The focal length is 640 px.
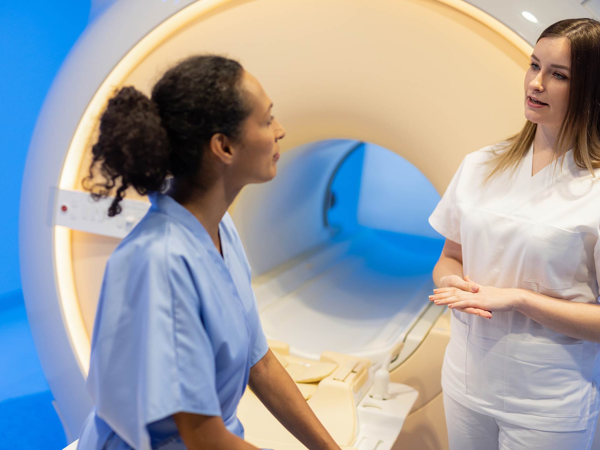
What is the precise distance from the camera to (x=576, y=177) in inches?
44.9

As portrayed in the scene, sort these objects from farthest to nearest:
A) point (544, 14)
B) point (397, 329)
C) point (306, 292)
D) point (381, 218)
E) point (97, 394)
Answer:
point (381, 218) → point (306, 292) → point (397, 329) → point (544, 14) → point (97, 394)

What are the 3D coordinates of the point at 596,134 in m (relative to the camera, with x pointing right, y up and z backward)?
(0.51, 0.16, -1.13)

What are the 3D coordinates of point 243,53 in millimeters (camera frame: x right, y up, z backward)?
(-151, 453, -1686)

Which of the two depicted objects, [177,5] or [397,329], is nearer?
[177,5]

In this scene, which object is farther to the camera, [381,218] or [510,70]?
[381,218]

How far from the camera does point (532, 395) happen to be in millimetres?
1177

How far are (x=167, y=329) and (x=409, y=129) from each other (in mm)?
1112

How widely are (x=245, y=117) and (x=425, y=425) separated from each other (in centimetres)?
129

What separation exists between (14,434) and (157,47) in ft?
4.77

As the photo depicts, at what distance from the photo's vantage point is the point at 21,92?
3521 millimetres

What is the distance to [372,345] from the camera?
6.53 feet

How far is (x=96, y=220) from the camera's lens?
5.65ft

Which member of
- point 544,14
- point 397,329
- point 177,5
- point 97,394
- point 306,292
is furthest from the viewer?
point 306,292

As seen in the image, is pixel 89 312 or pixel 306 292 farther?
pixel 306 292

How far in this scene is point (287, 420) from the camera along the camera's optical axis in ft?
3.24

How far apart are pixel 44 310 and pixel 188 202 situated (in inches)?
47.1

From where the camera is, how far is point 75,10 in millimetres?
3649

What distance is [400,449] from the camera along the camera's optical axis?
1.85 metres

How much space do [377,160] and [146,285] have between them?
338 centimetres

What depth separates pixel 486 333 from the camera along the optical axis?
4.04 feet

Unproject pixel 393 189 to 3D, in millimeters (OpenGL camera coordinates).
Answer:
(576, 219, -3980)

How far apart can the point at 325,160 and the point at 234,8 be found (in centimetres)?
130
